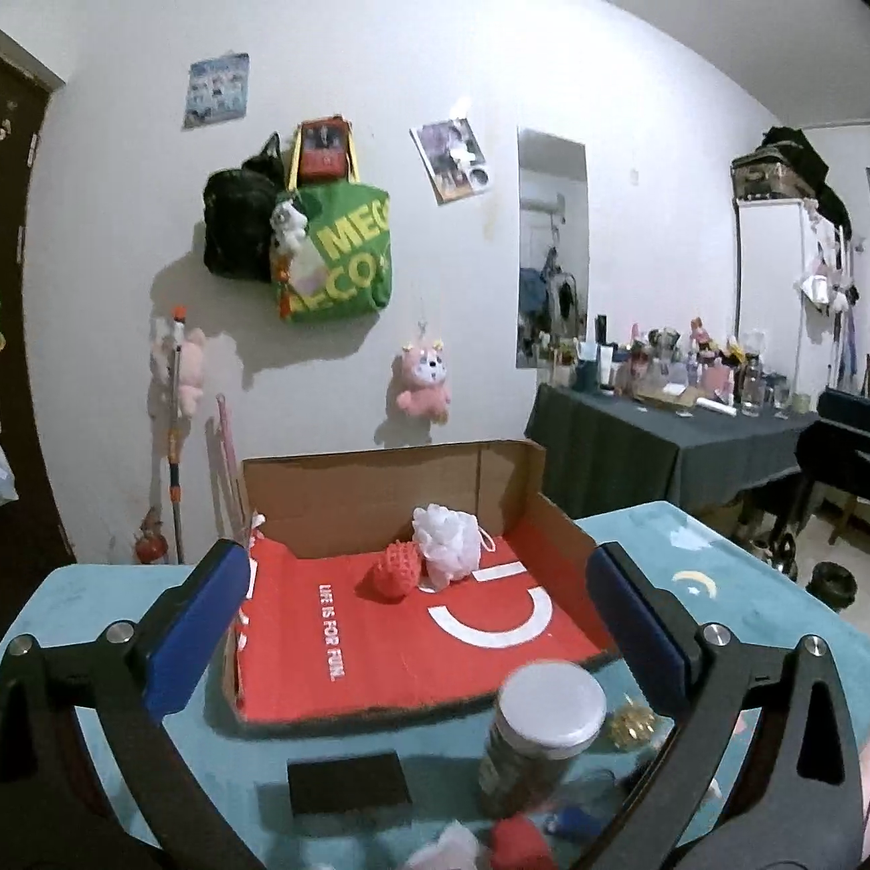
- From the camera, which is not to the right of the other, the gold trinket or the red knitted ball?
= the red knitted ball
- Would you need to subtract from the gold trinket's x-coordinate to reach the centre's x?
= yes
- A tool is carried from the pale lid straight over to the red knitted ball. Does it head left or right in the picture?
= left
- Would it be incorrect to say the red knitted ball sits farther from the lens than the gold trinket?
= no
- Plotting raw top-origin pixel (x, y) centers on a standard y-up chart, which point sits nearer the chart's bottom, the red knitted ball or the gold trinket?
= the red knitted ball
